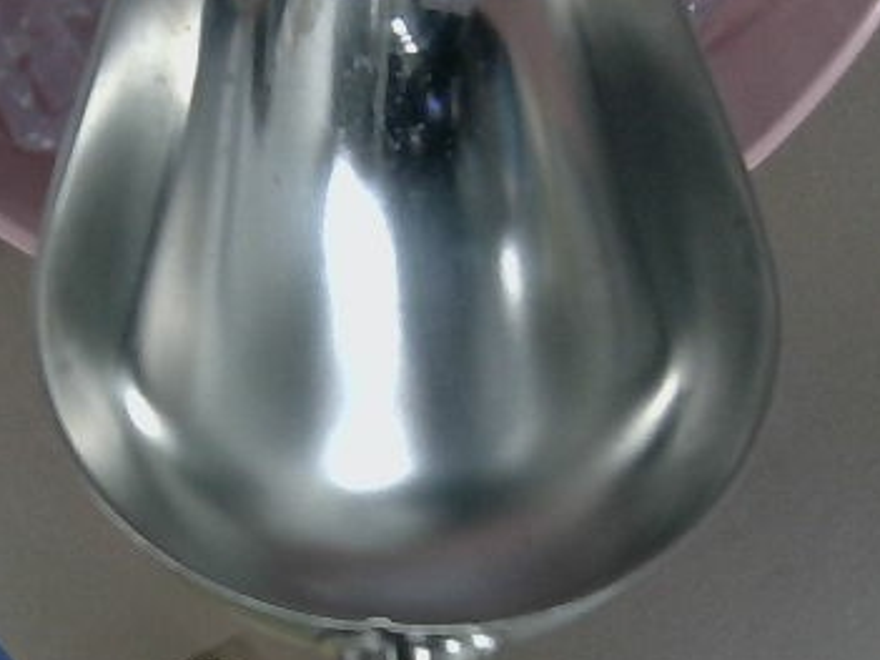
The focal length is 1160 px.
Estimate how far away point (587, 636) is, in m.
0.370
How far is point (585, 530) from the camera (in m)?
0.122
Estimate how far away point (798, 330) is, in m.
0.330
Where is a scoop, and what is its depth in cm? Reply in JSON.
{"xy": [407, 287], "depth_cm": 11.9}
